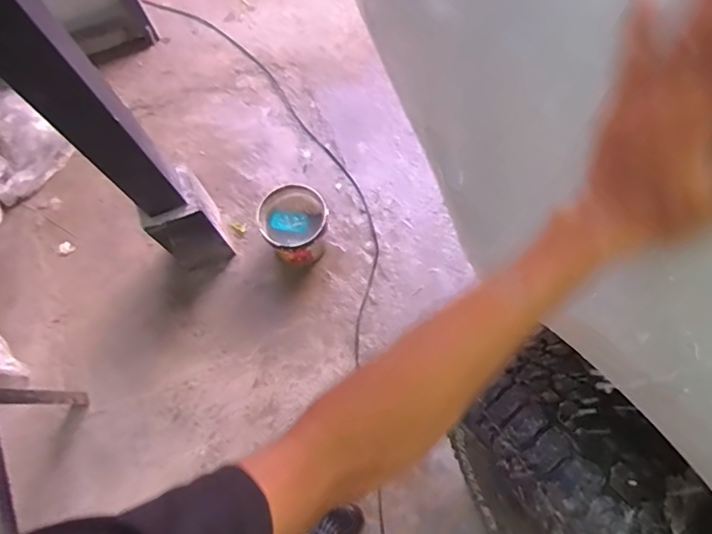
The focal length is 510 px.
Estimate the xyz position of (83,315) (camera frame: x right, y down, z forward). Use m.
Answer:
(-0.888, 0.159, 1.707)

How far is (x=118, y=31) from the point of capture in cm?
203.7

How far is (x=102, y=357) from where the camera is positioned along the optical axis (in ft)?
5.368

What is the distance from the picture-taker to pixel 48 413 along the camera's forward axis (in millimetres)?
1612

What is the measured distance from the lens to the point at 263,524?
0.297 metres

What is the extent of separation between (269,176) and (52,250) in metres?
0.748

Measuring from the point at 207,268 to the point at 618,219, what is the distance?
4.862 feet

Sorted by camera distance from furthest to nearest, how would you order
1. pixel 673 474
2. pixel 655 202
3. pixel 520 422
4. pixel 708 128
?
1. pixel 520 422
2. pixel 673 474
3. pixel 655 202
4. pixel 708 128

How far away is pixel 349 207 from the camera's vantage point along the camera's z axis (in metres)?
1.733

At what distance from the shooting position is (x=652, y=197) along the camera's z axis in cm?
31.3

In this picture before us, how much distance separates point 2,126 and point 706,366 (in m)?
2.017

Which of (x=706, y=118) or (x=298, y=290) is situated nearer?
(x=706, y=118)

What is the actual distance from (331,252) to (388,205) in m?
0.250

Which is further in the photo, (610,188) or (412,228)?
(412,228)

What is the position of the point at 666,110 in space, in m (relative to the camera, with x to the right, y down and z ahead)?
(0.190, -0.096, 0.302)

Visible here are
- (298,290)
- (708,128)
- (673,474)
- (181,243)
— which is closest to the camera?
(708,128)

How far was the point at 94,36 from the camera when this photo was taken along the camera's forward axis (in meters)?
1.865

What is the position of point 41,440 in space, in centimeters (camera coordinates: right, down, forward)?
(-96.1, 53.2, 160.6)

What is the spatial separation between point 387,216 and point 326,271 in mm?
277

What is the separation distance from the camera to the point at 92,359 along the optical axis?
1.633 meters

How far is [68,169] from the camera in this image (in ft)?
5.963

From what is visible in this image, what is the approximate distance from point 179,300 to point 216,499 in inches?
58.25

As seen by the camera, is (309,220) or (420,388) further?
(309,220)
